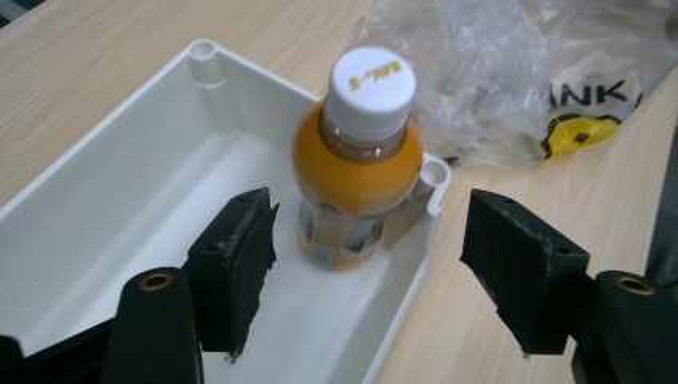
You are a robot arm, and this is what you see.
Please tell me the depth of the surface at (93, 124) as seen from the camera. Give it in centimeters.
around 29.5 cm
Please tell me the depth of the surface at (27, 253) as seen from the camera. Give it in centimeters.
around 19.7 cm
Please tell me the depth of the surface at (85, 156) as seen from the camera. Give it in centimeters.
around 19.9 cm
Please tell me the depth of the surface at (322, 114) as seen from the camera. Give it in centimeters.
around 13.6 cm
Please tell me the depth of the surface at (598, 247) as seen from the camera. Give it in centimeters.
around 27.9 cm
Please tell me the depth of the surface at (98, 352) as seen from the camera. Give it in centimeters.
around 6.1 cm
